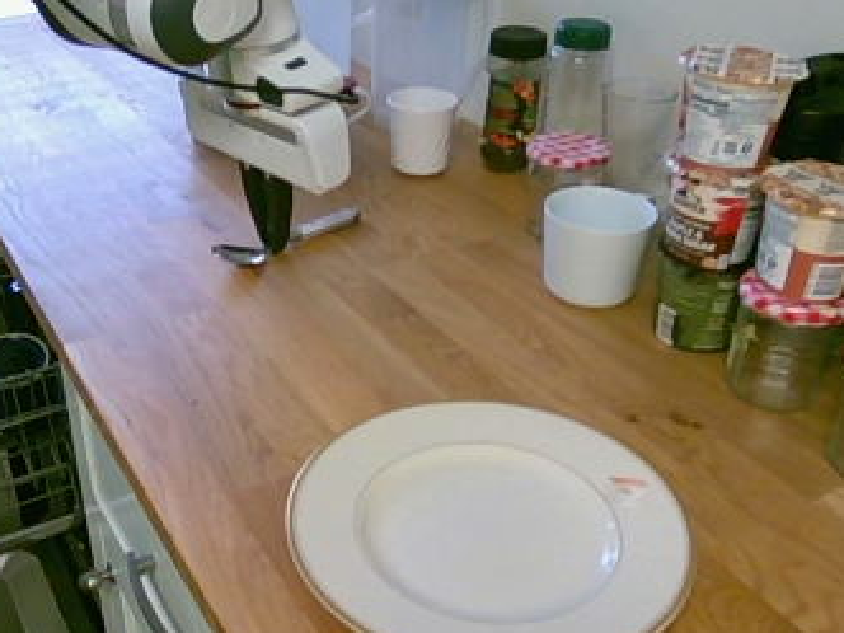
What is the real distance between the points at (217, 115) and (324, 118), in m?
0.140
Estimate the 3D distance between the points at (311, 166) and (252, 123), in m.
0.088
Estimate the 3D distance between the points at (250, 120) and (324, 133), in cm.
9.3
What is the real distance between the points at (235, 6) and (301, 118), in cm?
11.1
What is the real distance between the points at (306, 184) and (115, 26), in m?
0.210
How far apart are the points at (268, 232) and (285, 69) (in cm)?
19.5
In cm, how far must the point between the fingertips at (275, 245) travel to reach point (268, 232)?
1.6
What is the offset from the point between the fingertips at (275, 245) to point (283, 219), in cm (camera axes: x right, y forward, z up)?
1.0, -3.7, 2.0
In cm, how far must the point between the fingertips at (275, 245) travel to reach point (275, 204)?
6.4
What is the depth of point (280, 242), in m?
0.965
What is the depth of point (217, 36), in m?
0.746
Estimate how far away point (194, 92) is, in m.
0.933
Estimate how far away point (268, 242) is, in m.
0.982
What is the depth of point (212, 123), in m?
0.934
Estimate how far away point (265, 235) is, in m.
0.975
